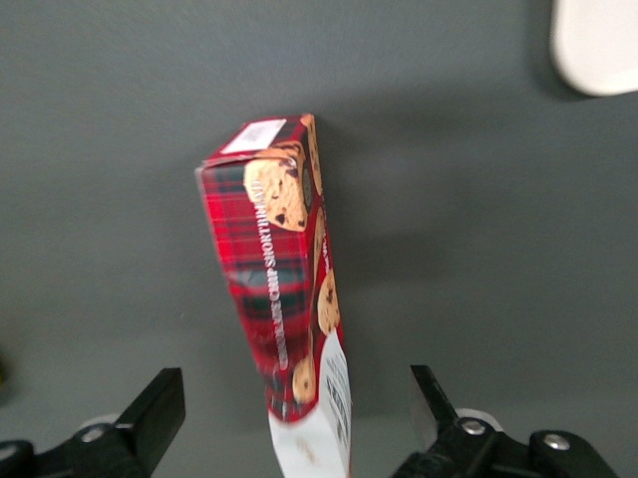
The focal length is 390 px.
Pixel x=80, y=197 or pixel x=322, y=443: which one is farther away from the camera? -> Between pixel x=322, y=443 and pixel x=80, y=197, the one that lies farther from the camera is pixel x=80, y=197.
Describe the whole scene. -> A tall, narrow cookie box with a red tartan pattern and pictures of chocolate chip cookies is on a plain grey surface. Two black gripper fingers reach in from the bottom left and bottom right, with the box between and beyond them. Part of a pale, rounded object shows in the top right corner.
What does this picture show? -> A red tartan box of cookies on a grey surface, seen from above a gripper with two black fingers.
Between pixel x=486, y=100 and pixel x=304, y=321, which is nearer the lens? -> Of pixel x=486, y=100 and pixel x=304, y=321, the one nearer the lens is pixel x=304, y=321.
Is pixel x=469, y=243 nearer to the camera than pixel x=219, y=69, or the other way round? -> Between pixel x=219, y=69 and pixel x=469, y=243, the one more in the foreground is pixel x=219, y=69.
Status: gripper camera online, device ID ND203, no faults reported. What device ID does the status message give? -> ND203
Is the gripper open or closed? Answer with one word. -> Open
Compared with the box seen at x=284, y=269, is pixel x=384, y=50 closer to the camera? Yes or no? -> no
